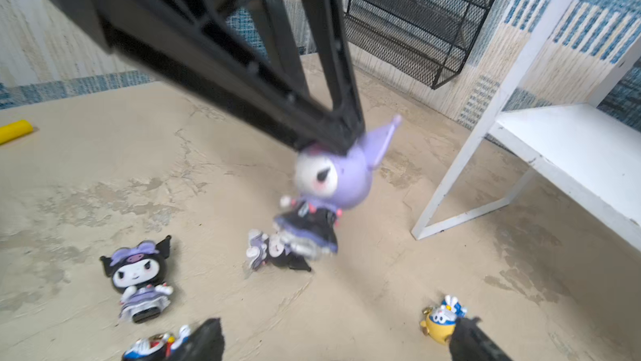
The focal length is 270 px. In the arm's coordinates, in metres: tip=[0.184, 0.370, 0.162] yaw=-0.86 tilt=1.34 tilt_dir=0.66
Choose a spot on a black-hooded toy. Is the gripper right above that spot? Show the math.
Black-hooded toy: pixel (134, 267)
Where the gripper would land: below the picture
Gap right in the picture: about -0.136 m
Gap up in the picture: about 0.087 m
Picture right, in the arm's axes = (cos(yaw), sin(yaw)) = (cos(-0.86), sin(-0.86)) = (0.652, -0.758)
Picture up, in the arm's axes = (-sin(yaw), cos(yaw)) = (0.758, 0.652)
Move = gap right * picture right + gap up * picture up = -0.136 * (0.652, -0.758) + 0.087 * (0.758, 0.652) = (-0.023, 0.160) m
Target = tip + move = (0.184, 0.370) + (-0.023, 0.160) = (0.161, 0.530) m
Distance to move = sqrt((-0.023)^2 + 0.160^2) = 0.162 m
Lined up (within 0.02 m)? 0.162 >= 0.02, so no
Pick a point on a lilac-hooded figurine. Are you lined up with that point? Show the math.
Lilac-hooded figurine: pixel (332, 180)
Where the gripper would land: below the picture
Gap right in the picture: about -0.008 m
Gap up in the picture: about 0.045 m
Picture right, in the arm's axes = (cos(yaw), sin(yaw)) = (cos(-0.86), sin(-0.86)) = (0.652, -0.758)
Picture up, in the arm's axes = (-sin(yaw), cos(yaw)) = (0.758, 0.652)
Move = gap right * picture right + gap up * picture up = -0.008 * (0.652, -0.758) + 0.045 * (0.758, 0.652) = (0.029, 0.035) m
Target = tip + move = (0.184, 0.370) + (0.029, 0.035) = (0.213, 0.405) m
Distance to move = sqrt(0.029^2 + 0.035^2) = 0.045 m
Lined up (within 0.02 m)? 0.045 >= 0.02, so no
